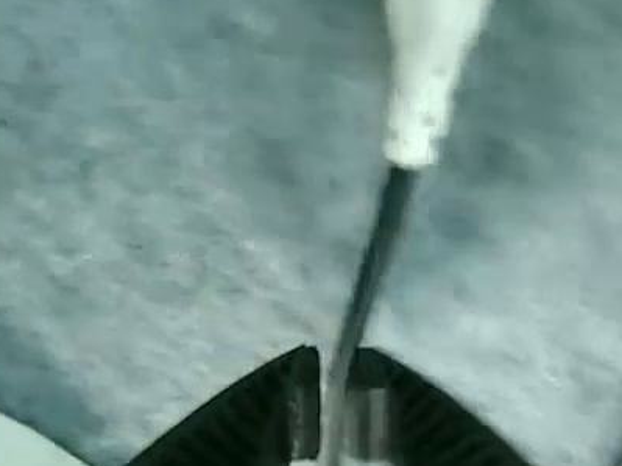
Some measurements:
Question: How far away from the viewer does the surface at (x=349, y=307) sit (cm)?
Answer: Maybe 13.1 centimeters.

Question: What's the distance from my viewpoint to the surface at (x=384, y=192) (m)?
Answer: 0.120 meters.

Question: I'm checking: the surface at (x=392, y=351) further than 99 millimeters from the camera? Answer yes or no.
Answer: Yes.

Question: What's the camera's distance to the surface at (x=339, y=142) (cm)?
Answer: 11.7 centimeters, roughly.

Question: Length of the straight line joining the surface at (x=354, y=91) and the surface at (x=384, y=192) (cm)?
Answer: About 1.8 centimeters apart.

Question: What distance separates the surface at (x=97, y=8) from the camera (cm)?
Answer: Roughly 11.3 centimeters.

